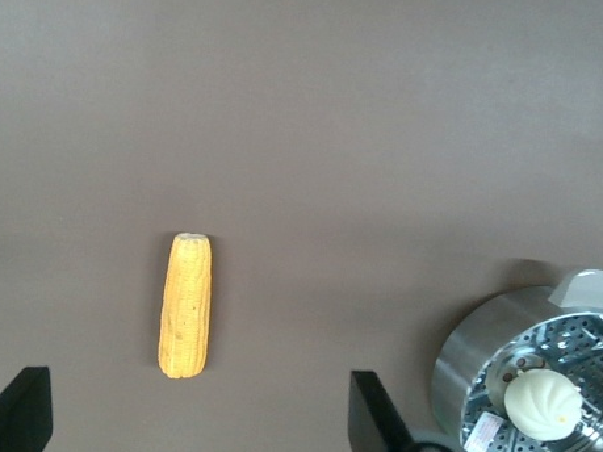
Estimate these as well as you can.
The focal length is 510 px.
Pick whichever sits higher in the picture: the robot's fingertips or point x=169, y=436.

the robot's fingertips

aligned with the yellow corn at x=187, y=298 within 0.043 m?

no

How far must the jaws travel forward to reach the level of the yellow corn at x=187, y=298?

roughly 0.341 m

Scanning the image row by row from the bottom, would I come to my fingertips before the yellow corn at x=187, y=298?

yes

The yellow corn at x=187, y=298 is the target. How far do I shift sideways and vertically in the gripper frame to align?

left by 0.037 m, then down by 0.083 m

